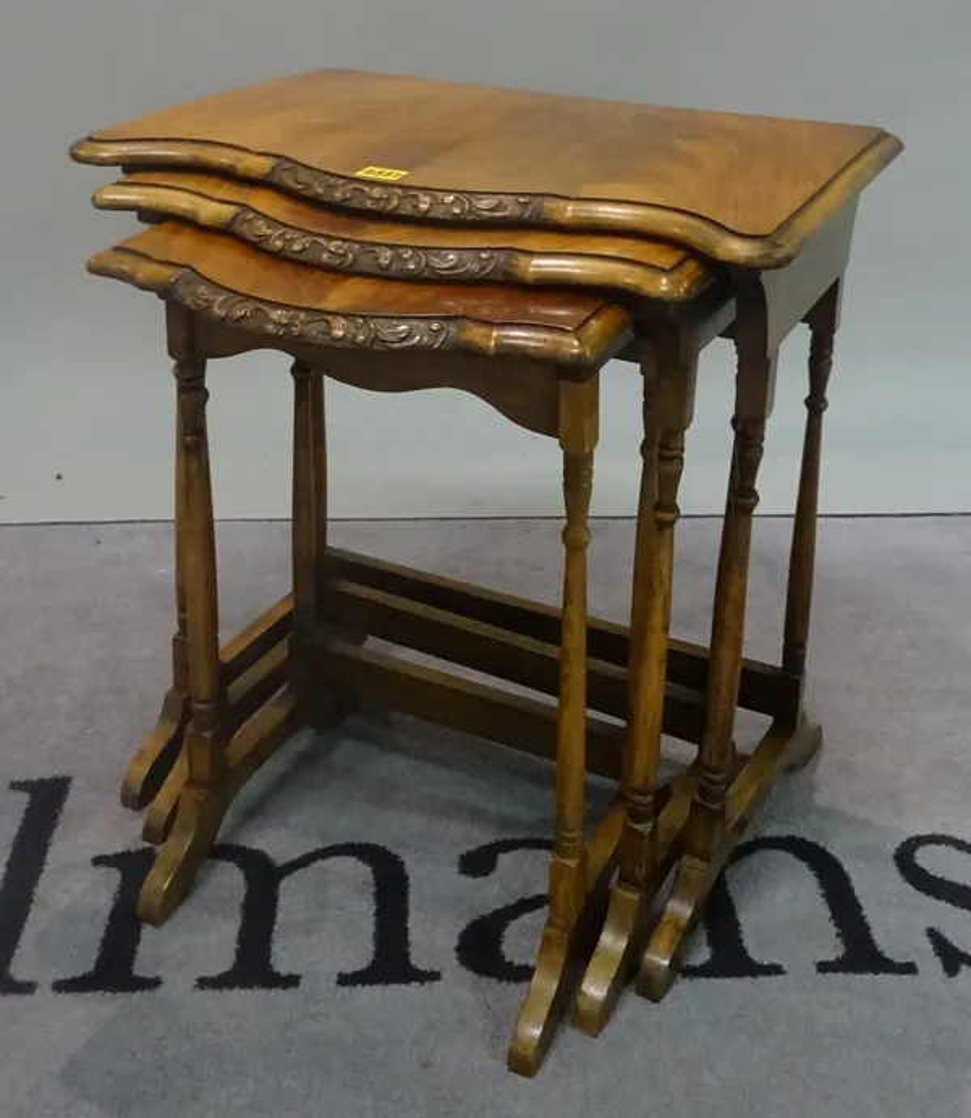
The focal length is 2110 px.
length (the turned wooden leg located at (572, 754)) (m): 0.4
